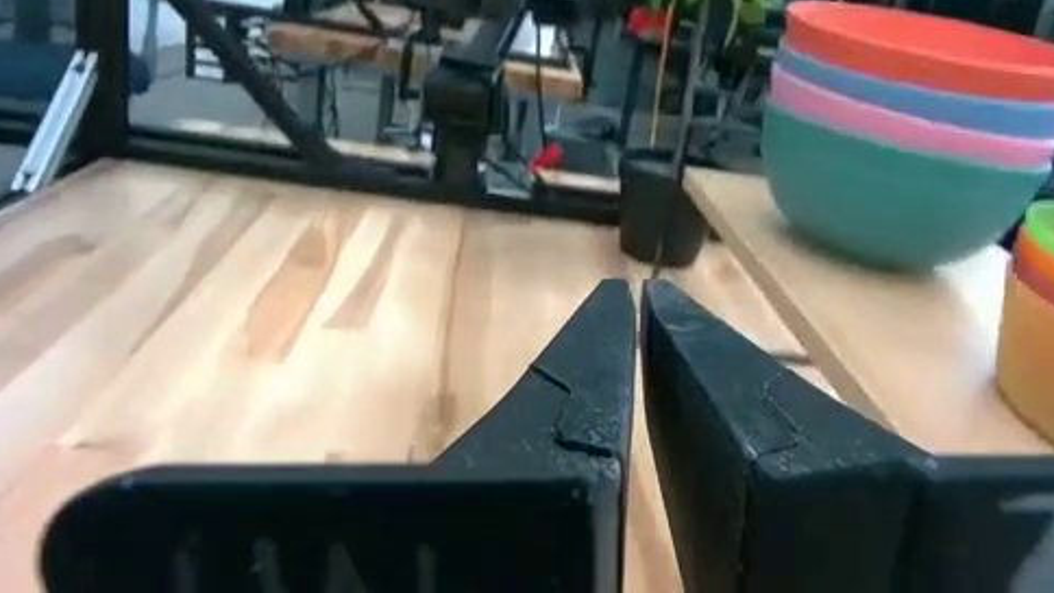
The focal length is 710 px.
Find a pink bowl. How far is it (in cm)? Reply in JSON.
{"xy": [863, 120], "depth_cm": 33.4}
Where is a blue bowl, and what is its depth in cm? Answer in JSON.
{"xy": [1009, 116], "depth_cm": 31.6}
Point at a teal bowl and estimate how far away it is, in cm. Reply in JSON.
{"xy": [902, 210], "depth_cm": 34.8}
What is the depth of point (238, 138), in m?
0.812
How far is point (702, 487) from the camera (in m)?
0.076
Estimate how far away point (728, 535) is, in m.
0.069
